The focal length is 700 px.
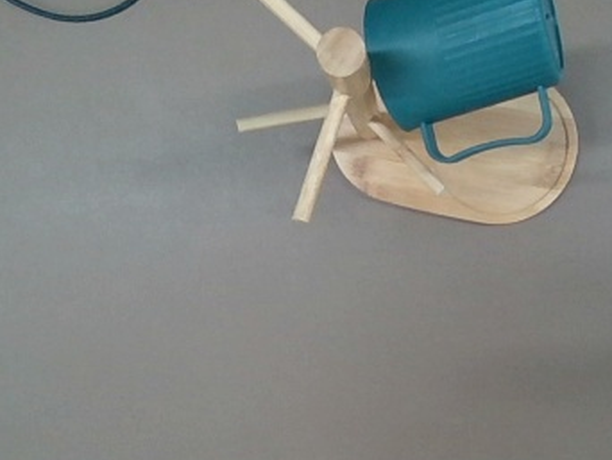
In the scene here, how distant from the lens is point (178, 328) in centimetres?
65.7

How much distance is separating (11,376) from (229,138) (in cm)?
31.1

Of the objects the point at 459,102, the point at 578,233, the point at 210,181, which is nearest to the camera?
the point at 459,102

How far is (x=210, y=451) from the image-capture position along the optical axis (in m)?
0.655

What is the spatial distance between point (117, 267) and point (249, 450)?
0.212 m

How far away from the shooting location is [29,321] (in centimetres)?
67.5

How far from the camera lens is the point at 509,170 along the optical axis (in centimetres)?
60.6

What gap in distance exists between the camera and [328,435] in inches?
25.20

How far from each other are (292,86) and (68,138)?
213 mm

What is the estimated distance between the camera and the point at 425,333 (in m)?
0.627

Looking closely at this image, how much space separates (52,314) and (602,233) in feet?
1.690

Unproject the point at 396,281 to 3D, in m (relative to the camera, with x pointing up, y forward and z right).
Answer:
(-0.048, 0.630, 0.083)

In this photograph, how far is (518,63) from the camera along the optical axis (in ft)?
1.220

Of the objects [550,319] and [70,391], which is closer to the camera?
[550,319]

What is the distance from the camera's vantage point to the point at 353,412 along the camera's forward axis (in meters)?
0.637

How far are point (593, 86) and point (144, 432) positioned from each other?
20.55 inches

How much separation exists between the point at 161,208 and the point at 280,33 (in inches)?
7.54

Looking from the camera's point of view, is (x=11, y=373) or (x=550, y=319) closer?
(x=550, y=319)

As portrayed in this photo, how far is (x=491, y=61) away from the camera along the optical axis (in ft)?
1.225

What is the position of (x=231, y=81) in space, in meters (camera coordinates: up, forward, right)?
(0.133, 0.646, -0.066)

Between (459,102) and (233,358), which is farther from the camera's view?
(233,358)

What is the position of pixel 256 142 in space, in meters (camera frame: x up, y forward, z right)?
(0.078, 0.644, -0.044)

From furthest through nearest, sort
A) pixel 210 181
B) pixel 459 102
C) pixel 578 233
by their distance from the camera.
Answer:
pixel 210 181
pixel 578 233
pixel 459 102
